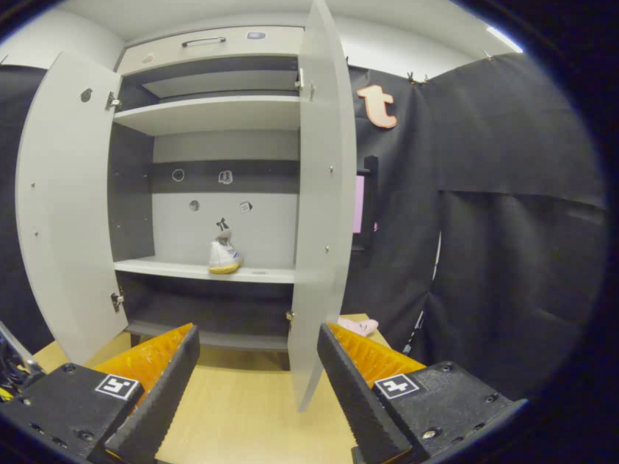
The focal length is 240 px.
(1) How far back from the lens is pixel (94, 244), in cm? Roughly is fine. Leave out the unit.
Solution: 35
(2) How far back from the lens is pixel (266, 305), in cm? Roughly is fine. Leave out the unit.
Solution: 72
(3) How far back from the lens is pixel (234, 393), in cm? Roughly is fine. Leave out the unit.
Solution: 43
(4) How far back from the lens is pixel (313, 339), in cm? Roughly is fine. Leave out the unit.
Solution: 28
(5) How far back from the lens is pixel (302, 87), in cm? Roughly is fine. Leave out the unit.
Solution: 40
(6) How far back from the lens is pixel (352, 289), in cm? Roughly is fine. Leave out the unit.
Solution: 108
